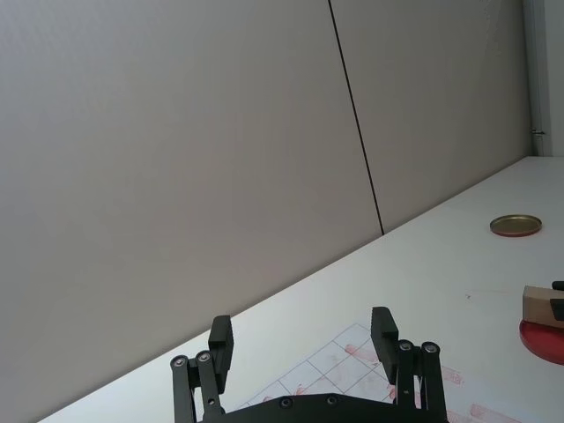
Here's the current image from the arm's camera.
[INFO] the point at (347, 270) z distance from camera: 52 cm
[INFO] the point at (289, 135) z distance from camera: 49 cm
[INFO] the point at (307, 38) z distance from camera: 49 cm
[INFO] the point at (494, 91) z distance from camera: 70 cm
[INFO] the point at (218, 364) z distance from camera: 16 cm
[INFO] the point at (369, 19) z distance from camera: 54 cm
